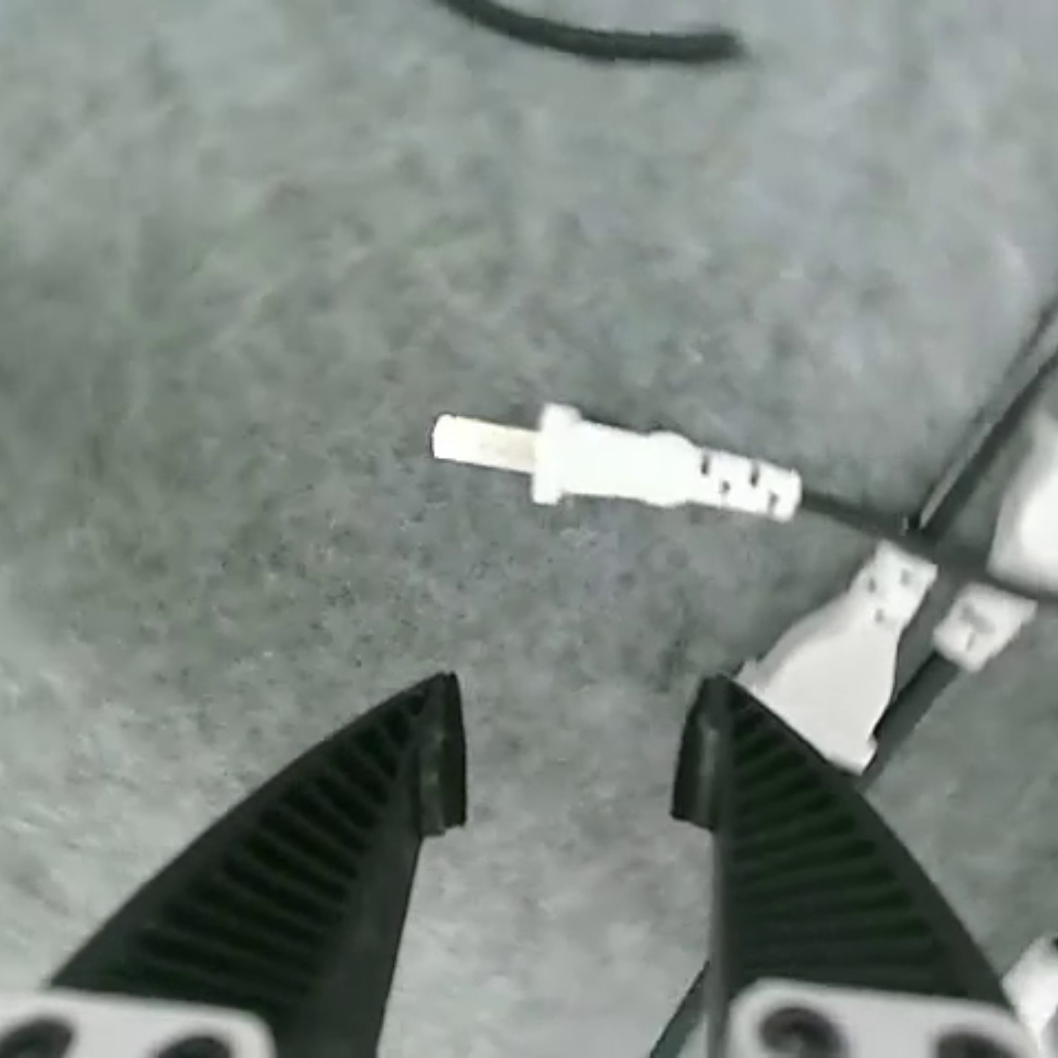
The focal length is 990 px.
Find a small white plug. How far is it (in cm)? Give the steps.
Location: (576, 457)
Edges: (434, 446), (794, 472)
Apparent span = sqrt((794 - 434)^2 + (472 - 446)^2) = 361 px
Real span ≈ 6.0 cm
Distance = focal length * real span / apparent span = 990 * 6.0 / 361 = 16.5 cm
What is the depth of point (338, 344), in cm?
16.2
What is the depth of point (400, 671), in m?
0.19
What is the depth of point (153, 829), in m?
0.21
